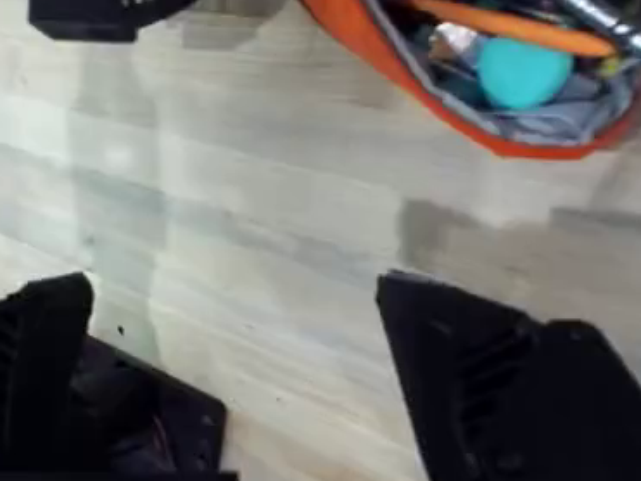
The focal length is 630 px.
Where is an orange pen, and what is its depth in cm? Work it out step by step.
Position in the image: (498, 21)
Edge pixels: (407, 1), (614, 51)
Span in pixels = √((614 - 407)² + (51 - 1)²) = 213 px
Physical span ≈ 10.0 cm
Distance from the camera = focal length × physical span / span in pixels = 630 × 10.0 / 213 = 29.6 cm
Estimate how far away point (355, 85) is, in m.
0.40
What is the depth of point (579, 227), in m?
0.34
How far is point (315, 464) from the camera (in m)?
0.46
